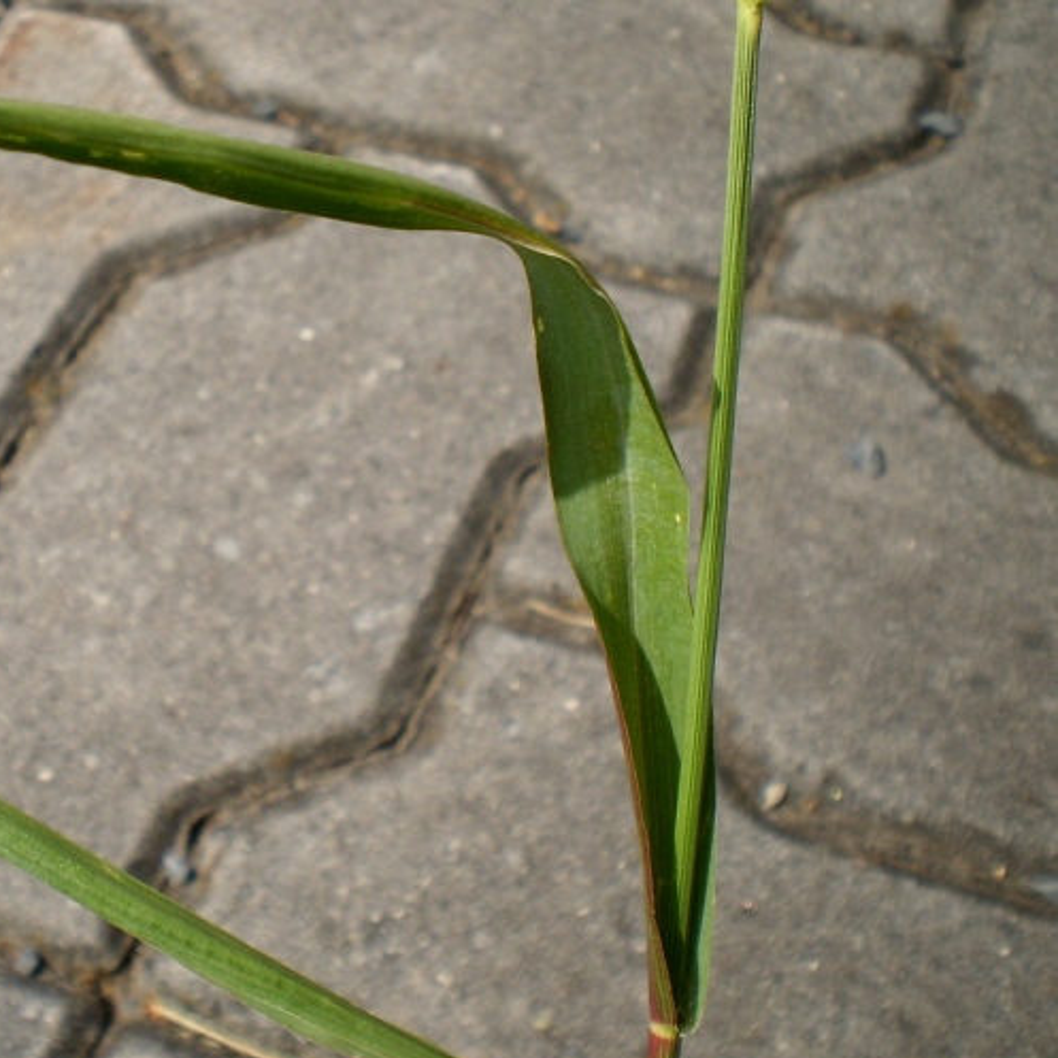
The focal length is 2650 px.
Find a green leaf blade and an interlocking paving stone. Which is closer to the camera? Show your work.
Green leaf blade: pixel (624, 565), depth ~ 40.3 cm
Interlocking paving stone: pixel (190, 537), depth ~ 63.1 cm
Compare the depths: 40.3 < 63.1
Closer: green leaf blade
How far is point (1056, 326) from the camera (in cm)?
66.2
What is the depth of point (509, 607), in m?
0.614
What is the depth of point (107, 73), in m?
0.741
